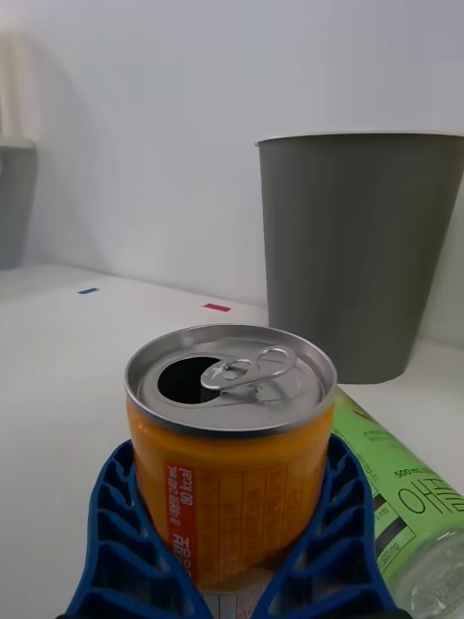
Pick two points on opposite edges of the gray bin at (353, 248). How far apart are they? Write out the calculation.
True size ≈ 22.9 cm
Opposite edges: (361, 133), (361, 382)
Size in pixels = 382 - 133 = 249 px
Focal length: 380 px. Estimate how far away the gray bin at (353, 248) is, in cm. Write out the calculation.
Depth = focal length × true size / size in pixels = 380 × 22.9 / 249 = 34.9 cm
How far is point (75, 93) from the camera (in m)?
0.696
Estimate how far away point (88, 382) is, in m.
0.380
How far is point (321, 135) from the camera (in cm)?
30.2
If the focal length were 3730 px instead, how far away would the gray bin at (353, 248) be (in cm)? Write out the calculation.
Depth = focal length × true size / size in pixels = 3730 × 22.9 / 249 = 343.0 cm
